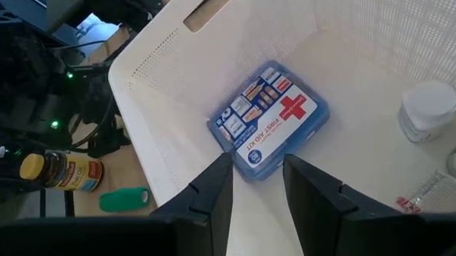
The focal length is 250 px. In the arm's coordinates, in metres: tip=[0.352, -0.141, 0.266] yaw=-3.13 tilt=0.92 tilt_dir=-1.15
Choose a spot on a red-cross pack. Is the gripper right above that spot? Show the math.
Red-cross pack: at (268, 120)
Spot straight below the gripper: (339, 214)
Gap right in the picture ≈ -0.071 m
Gap up in the picture ≈ 0.129 m
Picture right, in the arm's axes = (cos(yaw), sin(yaw)) = (cos(-3.13), sin(-3.13)) = (-1.000, -0.012)
Picture up, in the arm's axes = (-sin(yaw), cos(yaw)) = (0.012, -1.000)
Move = gap right × picture right + gap up × picture up = -0.071 × (-1.000, -0.012) + 0.129 × (0.012, -1.000) = (0.073, -0.128) m
New position = tip + move = (0.352, -0.141) + (0.073, -0.128) = (0.425, -0.269) m
Length of the move = √(0.073² + (-0.128)²) = 0.147 m
Lined up (within 0.02 m)? 0.147 ≥ 0.02, so no
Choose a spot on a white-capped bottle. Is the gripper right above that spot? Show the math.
White-capped bottle: at (426, 112)
Spot straight below the gripper: (339, 214)
Gap right in the picture ≈ 0.109 m
Gap up in the picture ≈ 0.088 m
Picture right, in the arm's axes = (cos(yaw), sin(yaw)) = (cos(-3.13), sin(-3.13)) = (-1.000, -0.012)
Picture up, in the arm's axes = (-sin(yaw), cos(yaw)) = (0.012, -1.000)
Move = gap right × picture right + gap up × picture up = 0.109 × (-1.000, -0.012) + 0.088 × (0.012, -1.000) = (-0.108, -0.089) m
New position = tip + move = (0.352, -0.141) + (-0.108, -0.089) = (0.244, -0.230) m
Length of the move = √((-0.108)² + (-0.089)²) = 0.140 m
Lined up (within 0.02 m)? 0.140 ≥ 0.02, so no
